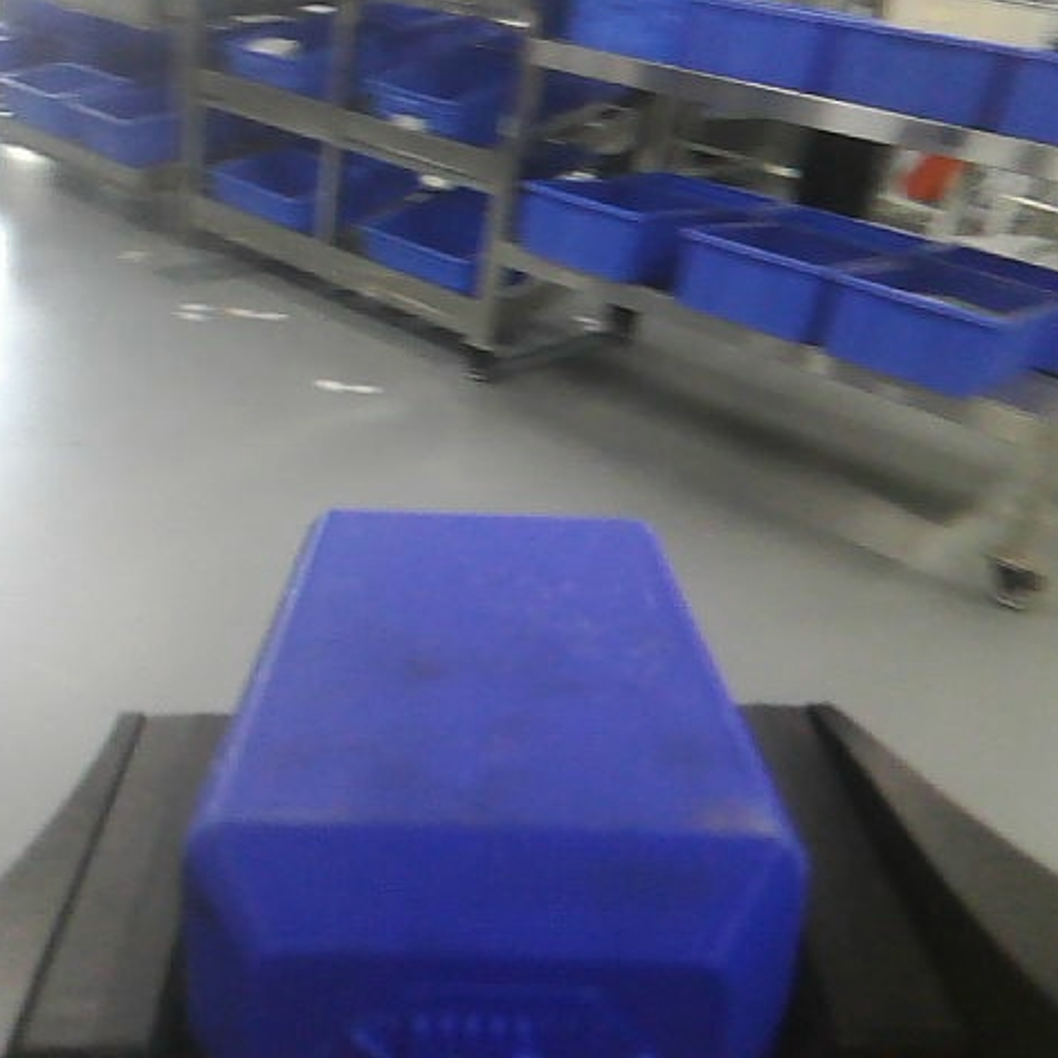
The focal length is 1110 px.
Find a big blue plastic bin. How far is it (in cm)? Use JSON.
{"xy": [493, 827], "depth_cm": 7.6}
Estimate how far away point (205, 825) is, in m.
0.075
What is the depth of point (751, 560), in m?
2.179
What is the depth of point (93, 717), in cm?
155.0
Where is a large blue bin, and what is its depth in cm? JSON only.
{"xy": [758, 41], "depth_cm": 215.9}
